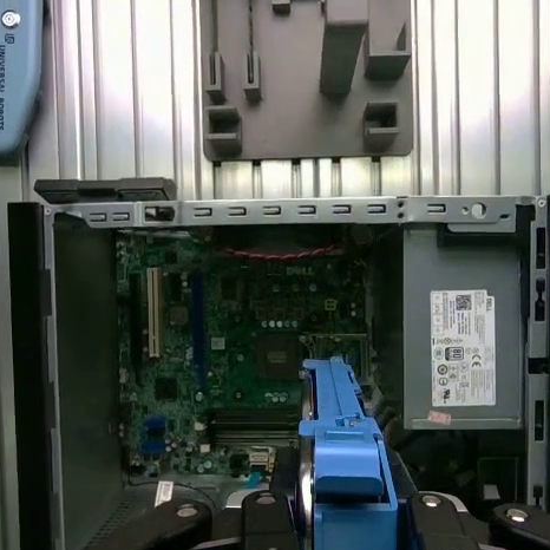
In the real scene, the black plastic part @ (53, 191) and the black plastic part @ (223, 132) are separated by 17cm, point to point.
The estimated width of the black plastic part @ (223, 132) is 3cm.
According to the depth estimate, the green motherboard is 46cm from the camera.
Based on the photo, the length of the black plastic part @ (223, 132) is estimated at 5cm.
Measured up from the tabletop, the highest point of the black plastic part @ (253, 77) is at 3cm.
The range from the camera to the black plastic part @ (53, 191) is 32cm.
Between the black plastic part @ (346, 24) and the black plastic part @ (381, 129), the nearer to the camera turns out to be the black plastic part @ (346, 24).
